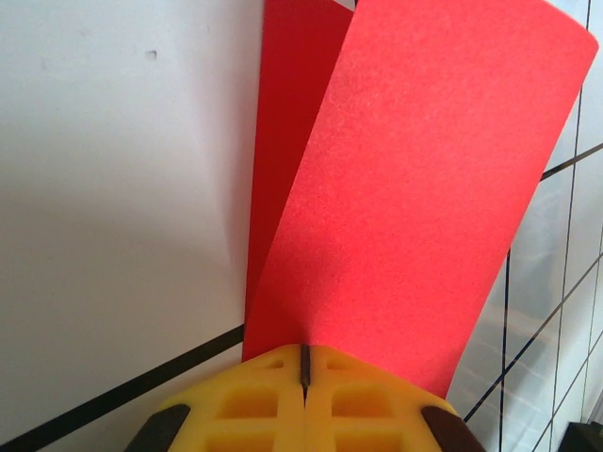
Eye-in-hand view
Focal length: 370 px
Operator: Check which of pixel (337,313) and pixel (132,212) is farther from the camera.
Robot: Pixel (337,313), I'd say.
Operator: What is the depth value of pixel (213,357)? (in centimeters) Roughly is fine.
Robot: Close to 8 centimetres.
Operator: What's the range from the camera to pixel (263,405)? (in centimeters) Roughly is fine.
Robot: Close to 7 centimetres.
Operator: What's the depth to pixel (118,65)? (in centimeters) Roughly is fine.
Robot: 6 centimetres, roughly.
Operator: How far does pixel (578,166) lie from the point of view of this shot? (in centimeters) Roughly is fine.
Robot: Around 24 centimetres.
Operator: What distance is pixel (340,153) from the camera at? (in centimeters) Roughly is fine.
Robot: The camera is 8 centimetres from pixel (340,153).
Operator: How far does pixel (340,153) sit from pixel (213,357)? (in centimeters) Roughly is fine.
Robot: approx 5 centimetres
